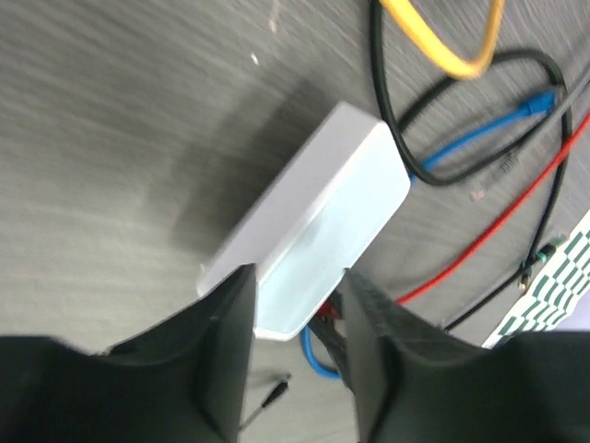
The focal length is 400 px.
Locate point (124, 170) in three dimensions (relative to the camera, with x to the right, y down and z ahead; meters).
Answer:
(-0.065, -0.020, 0.154)

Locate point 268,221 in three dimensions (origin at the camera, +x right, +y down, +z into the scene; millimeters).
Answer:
(-10, 0, 155)

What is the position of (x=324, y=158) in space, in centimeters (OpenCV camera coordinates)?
(1.2, -2.5, 15.5)

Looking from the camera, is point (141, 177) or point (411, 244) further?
point (411, 244)

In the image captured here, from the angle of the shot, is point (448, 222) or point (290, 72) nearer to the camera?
point (290, 72)

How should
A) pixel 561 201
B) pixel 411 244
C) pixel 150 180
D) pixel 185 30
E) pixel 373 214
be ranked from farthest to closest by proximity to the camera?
pixel 561 201, pixel 411 244, pixel 373 214, pixel 150 180, pixel 185 30

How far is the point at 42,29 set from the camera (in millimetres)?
119

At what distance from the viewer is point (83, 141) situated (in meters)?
0.14

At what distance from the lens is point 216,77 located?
154 mm

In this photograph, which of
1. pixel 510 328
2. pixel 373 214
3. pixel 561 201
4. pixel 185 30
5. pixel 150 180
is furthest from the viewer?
pixel 510 328

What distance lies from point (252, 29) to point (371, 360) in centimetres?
12.8

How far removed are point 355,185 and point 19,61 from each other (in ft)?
0.39

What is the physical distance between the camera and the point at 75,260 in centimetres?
16.2

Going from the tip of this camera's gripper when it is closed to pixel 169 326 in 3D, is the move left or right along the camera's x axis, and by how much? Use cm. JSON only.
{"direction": "left", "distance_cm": 2.8}

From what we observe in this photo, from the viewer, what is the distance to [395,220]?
272 millimetres

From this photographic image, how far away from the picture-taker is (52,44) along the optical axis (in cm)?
12.2

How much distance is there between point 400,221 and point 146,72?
0.19 metres

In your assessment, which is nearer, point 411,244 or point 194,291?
point 194,291

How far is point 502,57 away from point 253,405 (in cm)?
29.1

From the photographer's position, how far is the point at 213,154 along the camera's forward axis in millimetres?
171

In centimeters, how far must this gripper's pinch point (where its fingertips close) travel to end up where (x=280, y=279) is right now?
1.6

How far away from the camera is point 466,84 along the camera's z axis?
0.24m

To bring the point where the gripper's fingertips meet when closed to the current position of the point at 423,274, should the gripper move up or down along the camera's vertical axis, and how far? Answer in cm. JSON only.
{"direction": "down", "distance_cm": 2.7}

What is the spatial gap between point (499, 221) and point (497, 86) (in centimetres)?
14.9

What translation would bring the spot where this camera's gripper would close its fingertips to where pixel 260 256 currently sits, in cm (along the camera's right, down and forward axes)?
(-1.4, -0.5, 0.3)

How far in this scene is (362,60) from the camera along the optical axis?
0.613ft

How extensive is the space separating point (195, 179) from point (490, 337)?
1.760 ft
